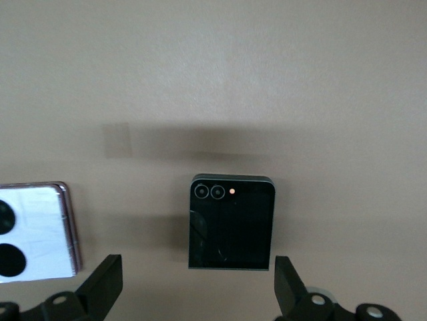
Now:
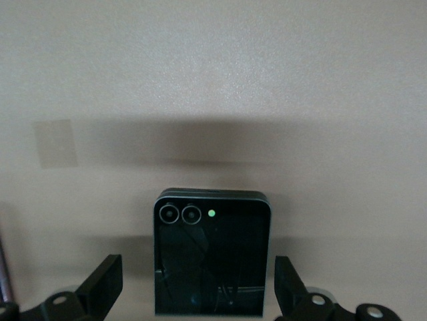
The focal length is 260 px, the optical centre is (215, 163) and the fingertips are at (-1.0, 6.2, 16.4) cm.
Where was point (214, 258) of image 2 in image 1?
[234, 223]
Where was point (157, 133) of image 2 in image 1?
[192, 133]
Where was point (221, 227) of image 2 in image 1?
[239, 201]
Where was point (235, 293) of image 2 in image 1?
[248, 252]
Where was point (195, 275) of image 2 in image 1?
[221, 237]
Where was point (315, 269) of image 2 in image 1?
[311, 237]
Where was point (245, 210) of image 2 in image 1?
[257, 188]
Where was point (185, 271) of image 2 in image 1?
[214, 234]
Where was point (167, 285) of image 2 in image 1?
[199, 244]
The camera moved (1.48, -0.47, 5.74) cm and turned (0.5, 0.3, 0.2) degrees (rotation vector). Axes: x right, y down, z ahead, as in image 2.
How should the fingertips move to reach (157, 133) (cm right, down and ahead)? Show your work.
Match in image 1: (192, 133)
Lens distortion: small
Without the rotation = (192, 133) rotated by (-0.5, -0.3, -0.2) degrees = (191, 135)
Disparity in x = 191 - 157 = 34 px
Pixels from centre = 191 - 215 = -24 px
Depth = (focal length * move right - pixels from centre * move ahead) / disparity = (260 * 1.48 - (-24) * 5.74) / 34 = (384.8 - (-137.76)) / 34 = 522.56 / 34 = 15.4 cm
Right of the camera = (x - centre x) * depth / focal length = (157 - 215) * 15.4 / 260 = -3.4 cm
Down from the camera = (y - centre y) * depth / focal length = (133 - 163) * 15.4 / 260 = -1.8 cm
From the fingertips = (right, down, depth) - fingertips = (-3.4, -1.8, 15.4) - (-1.0, 6.2, 16.4) = (-2.4, -8.0, -1.0) cm
Would closing now pinch that exact spot? no
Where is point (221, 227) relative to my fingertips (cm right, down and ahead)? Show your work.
Match in image 1: (239, 201)
Lens distortion: small
Without the rotation = (239, 201) rotated by (-0.5, -0.3, -0.2) degrees = (238, 203)
Disparity in y = 203 - 227 = -24 px
Pixels from centre = 203 - 163 = 40 px
Depth = (focal length * move down - pixels from centre * move ahead) / disparity = (260 * (-0.47) - 40 * 5.74) / (-24) = (-122.2 - 229.6) / (-24) = -351.8 / (-24) = 14.7 cm
Right of the camera = (x - centre x) * depth / focal length = (221 - 215) * 14.7 / 260 = 0.3 cm
Down from the camera = (y - centre y) * depth / focal length = (227 - 163) * 14.7 / 260 = 3.6 cm
From the fingertips = (right, down, depth) - fingertips = (0.3, 3.6, 14.7) - (-1.0, 6.2, 16.4) = (1.3, -2.6, -1.7) cm
Would closing now pinch that exact spot? no
